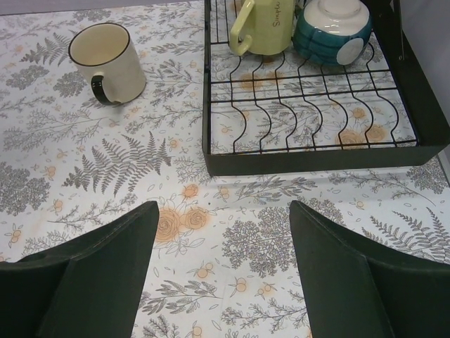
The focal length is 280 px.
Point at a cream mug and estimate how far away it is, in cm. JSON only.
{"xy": [102, 52], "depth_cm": 41.8}
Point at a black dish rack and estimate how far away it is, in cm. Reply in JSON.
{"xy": [271, 154], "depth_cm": 30.6}
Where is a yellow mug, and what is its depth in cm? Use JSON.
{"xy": [263, 24], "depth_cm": 39.7}
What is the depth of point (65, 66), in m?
0.499
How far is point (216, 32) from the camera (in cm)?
49.2
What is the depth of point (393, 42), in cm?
40.5
